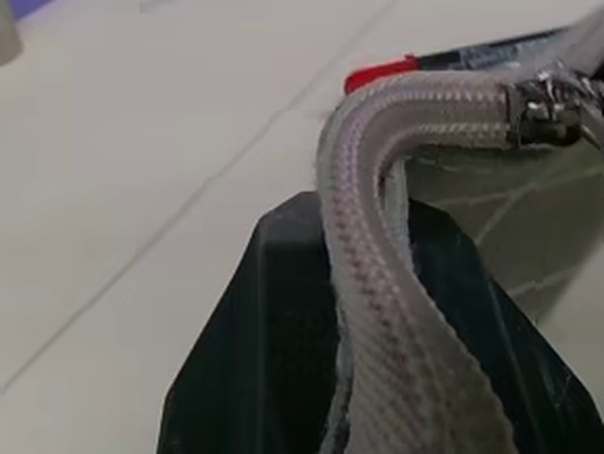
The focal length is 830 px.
Q: Depth reading at the spot at pixel (225, 188)? Answer in a sentence.
A: From the viewpoint of this photo, the spot at pixel (225, 188) is 0.331 meters away.
Q: How far is it from the spot at pixel (388, 221) over to the spot at pixel (309, 371)? Reply in plain English.
A: Straight-line distance, the spot at pixel (388, 221) to the spot at pixel (309, 371): 0.014 meters.
Q: How long would a straight line from the spot at pixel (517, 109) to the spot at pixel (421, 65) be? Answer in a sentence.
A: The direct distance between the spot at pixel (517, 109) and the spot at pixel (421, 65) works out to 0.284 meters.
Q: How far is the spot at pixel (265, 103) located from the spot at pixel (373, 282)? Answer in a sentence.
A: The segment joining the spot at pixel (265, 103) and the spot at pixel (373, 282) has a length of 0.336 meters.
Q: 0.1 meters — is the spot at pixel (517, 109) closer than that to the camera?
A: yes
Q: how far away is the spot at pixel (265, 103) from the camera in this shot
Answer in a sentence.
A: The distance from the camera to the spot at pixel (265, 103) is 0.392 meters.
